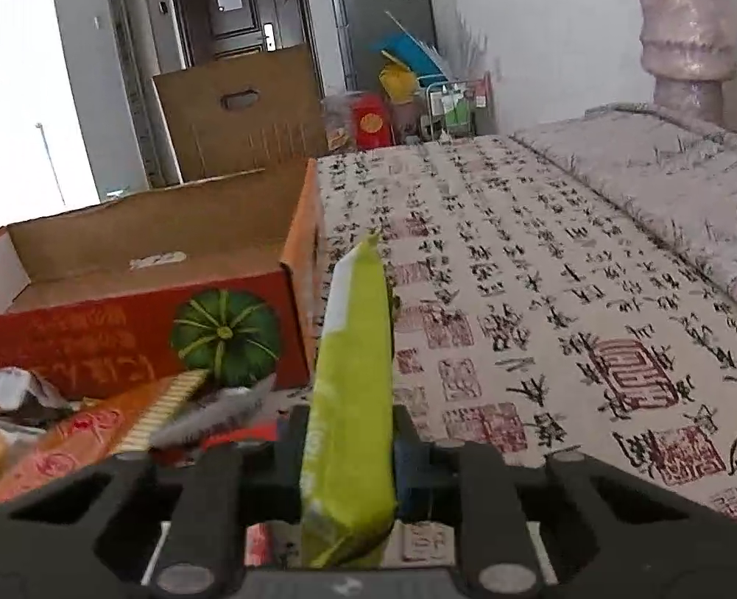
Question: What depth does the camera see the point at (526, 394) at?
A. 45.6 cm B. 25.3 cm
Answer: B.

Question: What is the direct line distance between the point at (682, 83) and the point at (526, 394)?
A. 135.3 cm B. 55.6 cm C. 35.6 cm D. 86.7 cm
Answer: B.

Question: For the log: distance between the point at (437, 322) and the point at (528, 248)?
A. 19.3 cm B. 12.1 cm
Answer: B.

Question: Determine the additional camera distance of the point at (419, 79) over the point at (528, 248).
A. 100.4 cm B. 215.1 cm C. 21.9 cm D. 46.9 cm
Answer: B.

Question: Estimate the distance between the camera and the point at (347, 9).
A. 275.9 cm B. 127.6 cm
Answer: A.

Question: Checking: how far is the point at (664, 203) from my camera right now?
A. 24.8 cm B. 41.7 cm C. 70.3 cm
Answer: B.

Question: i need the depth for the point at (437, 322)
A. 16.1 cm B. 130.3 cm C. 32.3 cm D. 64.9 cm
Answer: C.

